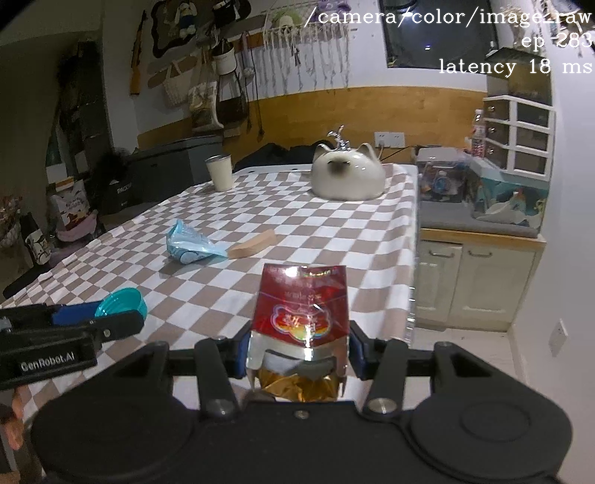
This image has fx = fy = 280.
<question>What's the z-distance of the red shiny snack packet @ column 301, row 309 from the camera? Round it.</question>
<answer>13 centimetres</answer>
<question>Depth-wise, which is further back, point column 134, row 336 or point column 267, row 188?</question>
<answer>point column 267, row 188</answer>
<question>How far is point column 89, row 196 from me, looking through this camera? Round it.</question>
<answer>180 centimetres</answer>
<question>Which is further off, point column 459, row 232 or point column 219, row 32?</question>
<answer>point column 219, row 32</answer>
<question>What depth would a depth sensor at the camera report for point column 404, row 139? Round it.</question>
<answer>136 centimetres</answer>
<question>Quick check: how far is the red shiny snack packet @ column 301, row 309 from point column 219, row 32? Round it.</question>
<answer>202 centimetres</answer>
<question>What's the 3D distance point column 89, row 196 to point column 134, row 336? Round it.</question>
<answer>232 centimetres</answer>
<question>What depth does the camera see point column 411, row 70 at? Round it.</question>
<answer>117 centimetres</answer>
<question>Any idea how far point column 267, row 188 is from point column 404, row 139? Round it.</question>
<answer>101 centimetres</answer>
